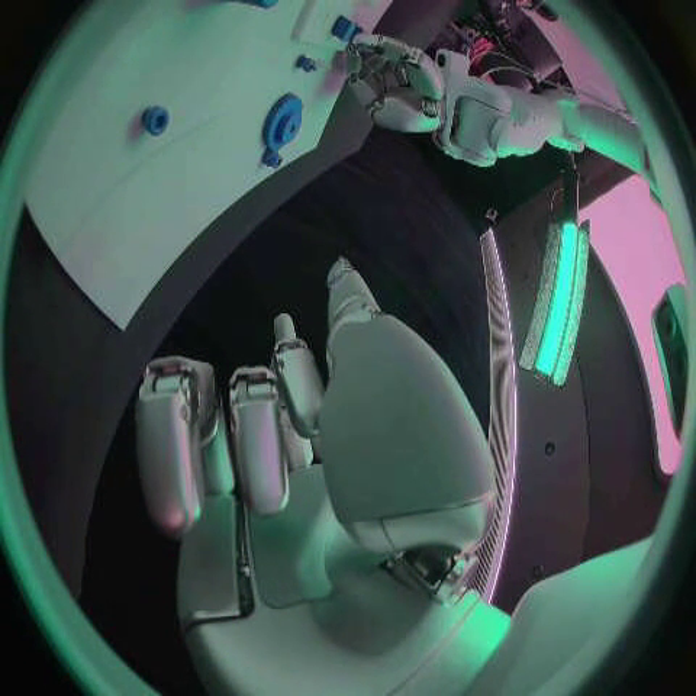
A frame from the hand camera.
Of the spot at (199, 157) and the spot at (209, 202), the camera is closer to the spot at (199, 157).
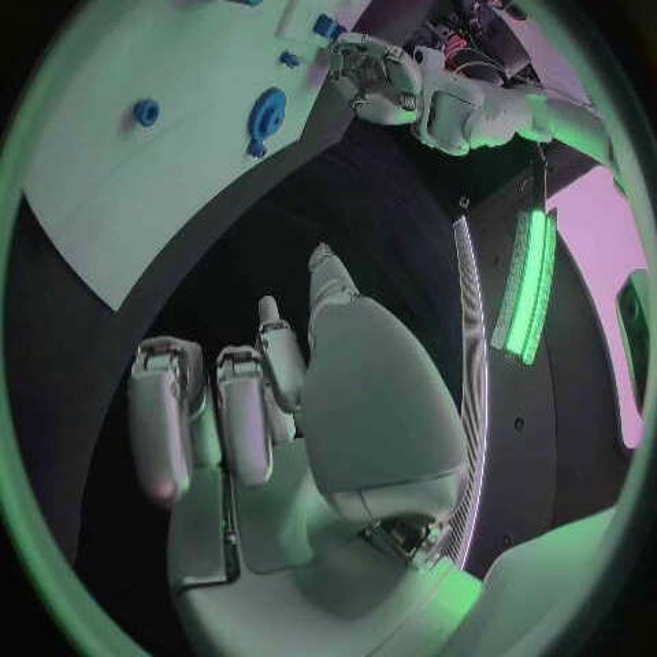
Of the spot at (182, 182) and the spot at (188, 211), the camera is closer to the spot at (182, 182).
